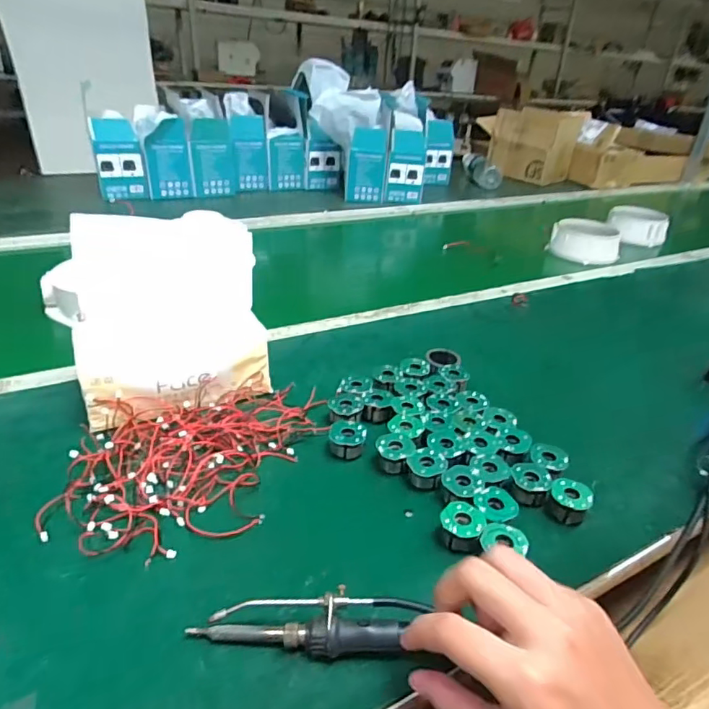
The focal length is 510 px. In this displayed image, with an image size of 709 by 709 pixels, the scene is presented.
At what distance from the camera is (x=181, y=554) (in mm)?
342

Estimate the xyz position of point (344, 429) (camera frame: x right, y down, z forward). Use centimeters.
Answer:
(-0.8, 6.6, 43.8)

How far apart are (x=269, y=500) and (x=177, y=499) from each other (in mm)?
67

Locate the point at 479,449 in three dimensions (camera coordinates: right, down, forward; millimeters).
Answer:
(106, 81, 422)

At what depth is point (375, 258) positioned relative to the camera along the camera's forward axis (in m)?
1.313

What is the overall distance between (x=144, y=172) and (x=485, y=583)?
1.079 metres

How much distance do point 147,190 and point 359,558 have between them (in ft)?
3.205

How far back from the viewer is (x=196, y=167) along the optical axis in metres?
1.106

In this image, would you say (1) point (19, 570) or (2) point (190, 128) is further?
(2) point (190, 128)

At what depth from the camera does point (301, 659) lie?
0.927 ft

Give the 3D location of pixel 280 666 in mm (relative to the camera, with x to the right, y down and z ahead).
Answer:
(-41, 176, 280)

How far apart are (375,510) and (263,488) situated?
0.090 metres

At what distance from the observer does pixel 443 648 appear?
0.725ft

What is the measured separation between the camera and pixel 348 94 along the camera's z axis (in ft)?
3.712

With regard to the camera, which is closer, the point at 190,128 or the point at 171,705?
the point at 171,705

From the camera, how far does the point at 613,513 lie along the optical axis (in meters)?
0.392

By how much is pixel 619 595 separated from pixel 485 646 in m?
0.199

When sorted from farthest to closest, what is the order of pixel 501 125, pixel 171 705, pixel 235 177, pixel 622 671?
pixel 501 125 > pixel 235 177 > pixel 171 705 > pixel 622 671

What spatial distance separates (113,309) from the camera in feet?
1.440

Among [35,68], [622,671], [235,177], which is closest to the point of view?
[622,671]

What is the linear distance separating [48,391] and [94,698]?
0.989ft

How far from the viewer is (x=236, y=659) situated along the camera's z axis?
0.930ft

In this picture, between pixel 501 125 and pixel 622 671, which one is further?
pixel 501 125
